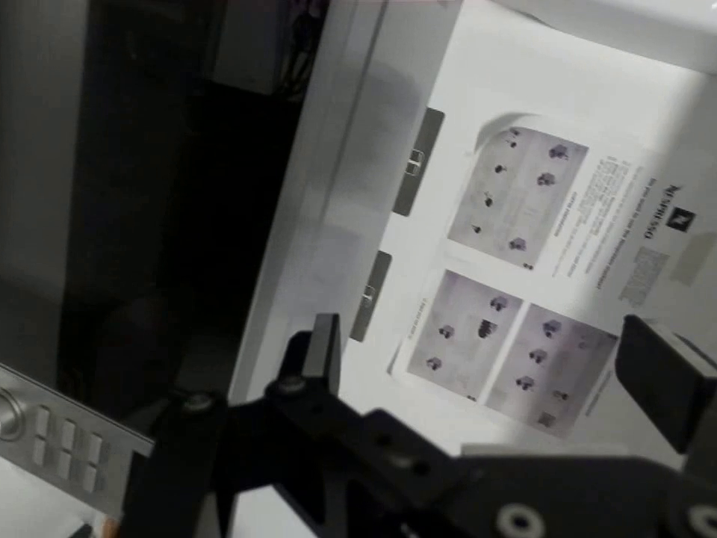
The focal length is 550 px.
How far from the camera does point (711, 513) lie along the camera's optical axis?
0.244 feet

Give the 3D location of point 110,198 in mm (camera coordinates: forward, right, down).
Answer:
(317, -140, -40)

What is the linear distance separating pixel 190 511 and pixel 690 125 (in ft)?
2.263

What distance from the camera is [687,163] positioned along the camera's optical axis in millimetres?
613

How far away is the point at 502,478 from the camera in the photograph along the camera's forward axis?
8.7cm

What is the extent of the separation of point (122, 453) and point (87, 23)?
0.252 m

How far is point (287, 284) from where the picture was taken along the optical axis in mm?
319

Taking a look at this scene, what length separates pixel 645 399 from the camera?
0.145 meters

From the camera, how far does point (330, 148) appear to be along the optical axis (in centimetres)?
30.9

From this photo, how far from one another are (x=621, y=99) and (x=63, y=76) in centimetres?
58.0

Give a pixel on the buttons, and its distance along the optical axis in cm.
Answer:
[69, 435], 36.5 cm

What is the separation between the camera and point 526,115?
2.241 feet

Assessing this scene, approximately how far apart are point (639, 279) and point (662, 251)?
0.138ft

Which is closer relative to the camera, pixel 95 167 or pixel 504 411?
pixel 95 167

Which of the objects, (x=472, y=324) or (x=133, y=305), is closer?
(x=133, y=305)

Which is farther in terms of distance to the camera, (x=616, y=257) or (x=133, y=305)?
(x=616, y=257)

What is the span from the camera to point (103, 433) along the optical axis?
35.4cm

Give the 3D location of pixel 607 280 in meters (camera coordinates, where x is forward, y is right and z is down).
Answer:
(0.663, 0.309, 0.014)
